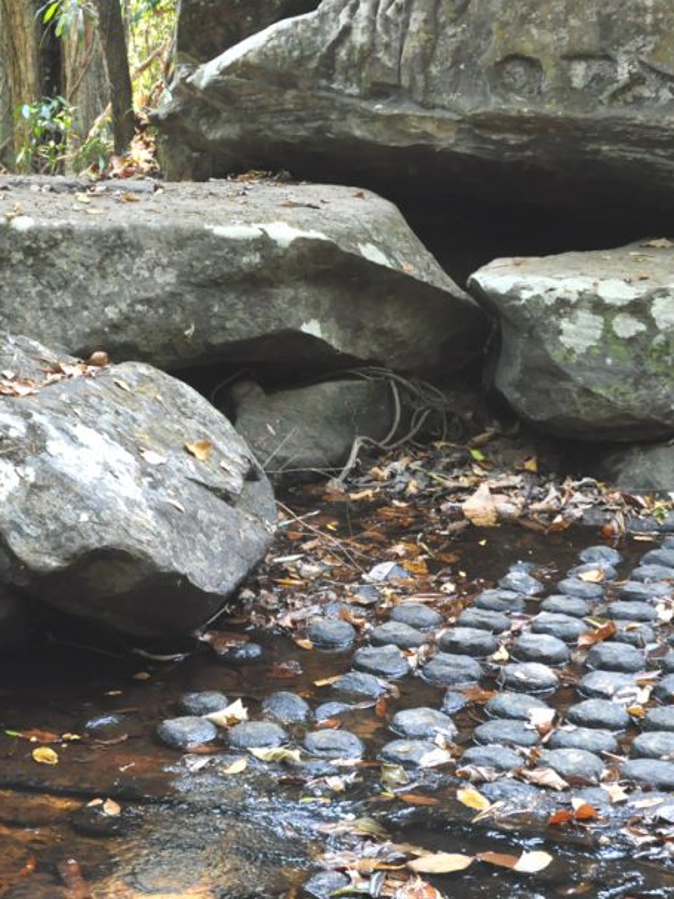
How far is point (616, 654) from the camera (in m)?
4.039
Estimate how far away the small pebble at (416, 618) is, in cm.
448.0
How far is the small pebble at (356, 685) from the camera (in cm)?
396.7
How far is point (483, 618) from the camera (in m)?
4.395
